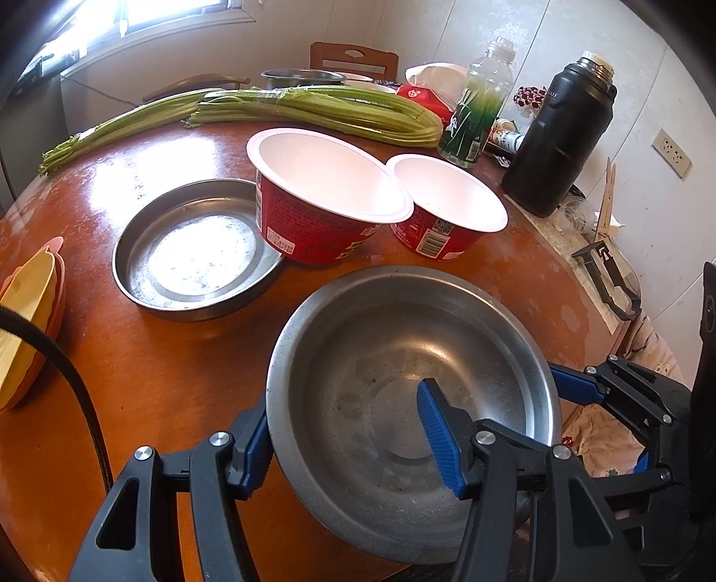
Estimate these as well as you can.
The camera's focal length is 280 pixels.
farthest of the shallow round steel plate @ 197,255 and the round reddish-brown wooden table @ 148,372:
shallow round steel plate
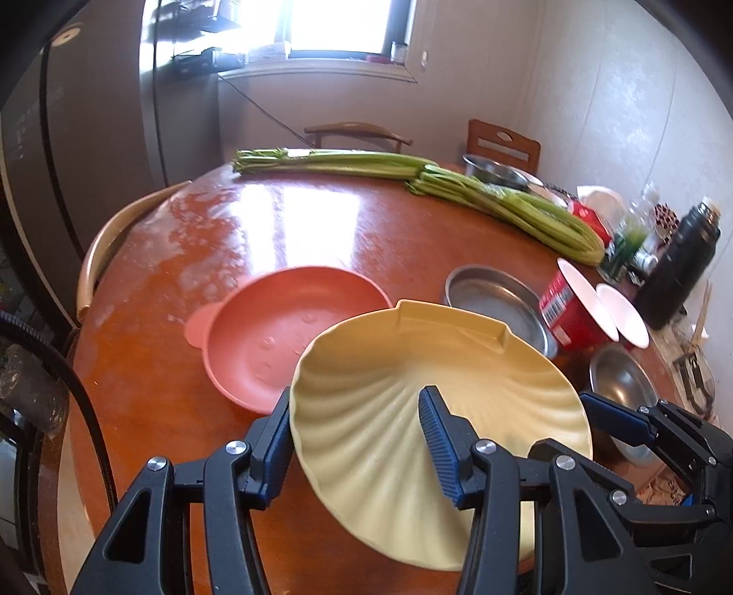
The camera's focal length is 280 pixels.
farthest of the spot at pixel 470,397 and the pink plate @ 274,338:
pink plate @ 274,338
